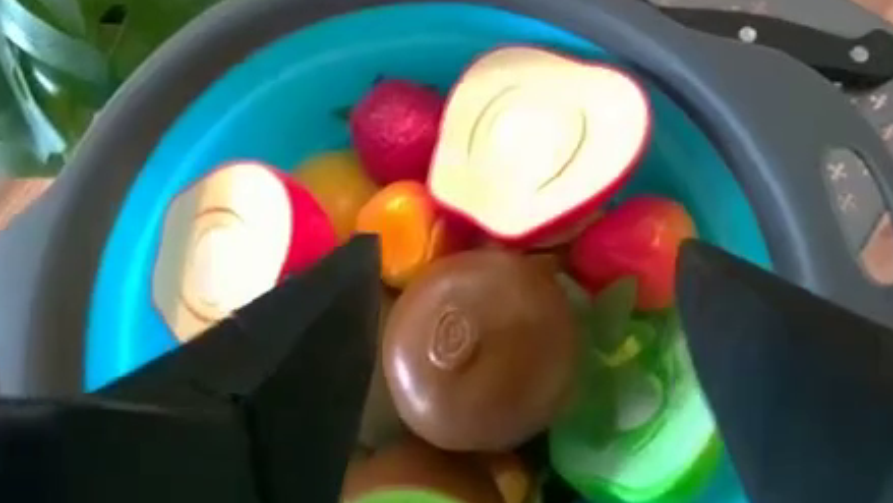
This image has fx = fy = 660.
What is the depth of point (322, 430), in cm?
8.2
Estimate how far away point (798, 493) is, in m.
0.075
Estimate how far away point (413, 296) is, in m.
0.160
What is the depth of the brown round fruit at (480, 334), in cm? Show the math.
Physical size: about 4.8 cm
Edges: (480, 249), (480, 451)
Apparent size = 451 - 249 = 202 px
Depth = focal length * physical size / apparent size = 660 * 4.8 / 202 = 15.7 cm
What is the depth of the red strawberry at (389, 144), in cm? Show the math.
Physical size: about 3.1 cm
Edges: (380, 181), (405, 83)
Apparent size = sqrt((405 - 380)^2 + (181 - 83)^2) = 101 px
Depth = focal length * physical size / apparent size = 660 * 3.1 / 101 = 20.3 cm
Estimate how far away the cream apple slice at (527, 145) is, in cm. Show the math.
Physical size: about 5.2 cm
Edges: (441, 124), (629, 170)
Apparent size = sqrt((629 - 441)^2 + (170 - 124)^2) = 194 px
Depth = focal length * physical size / apparent size = 660 * 5.2 / 194 = 17.7 cm
